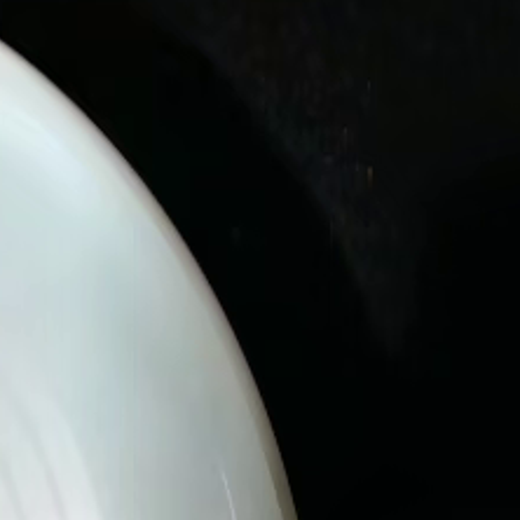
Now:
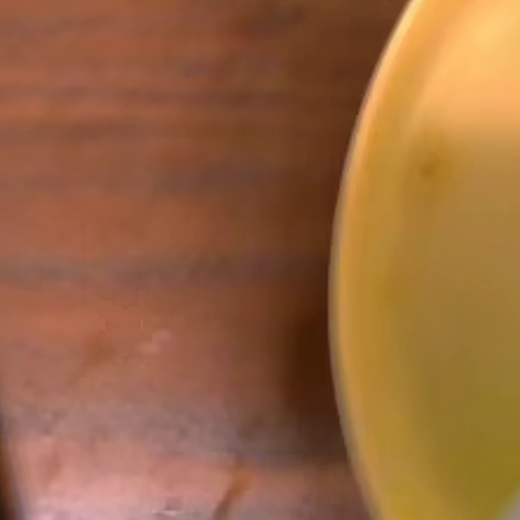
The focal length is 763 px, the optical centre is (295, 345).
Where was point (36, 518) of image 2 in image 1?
out of view
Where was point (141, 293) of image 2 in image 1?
out of view
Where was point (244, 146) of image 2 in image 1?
out of view
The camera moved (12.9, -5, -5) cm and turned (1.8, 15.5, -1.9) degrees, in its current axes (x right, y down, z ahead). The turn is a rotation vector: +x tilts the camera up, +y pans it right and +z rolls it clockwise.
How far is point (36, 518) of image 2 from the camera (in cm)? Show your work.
Same point in image 1: out of view, so can't triangulate
Depth ≈ 15.4 cm
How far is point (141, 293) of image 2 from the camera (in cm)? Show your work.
Same point in image 1: out of view, so can't triangulate
Depth ≈ 15.2 cm
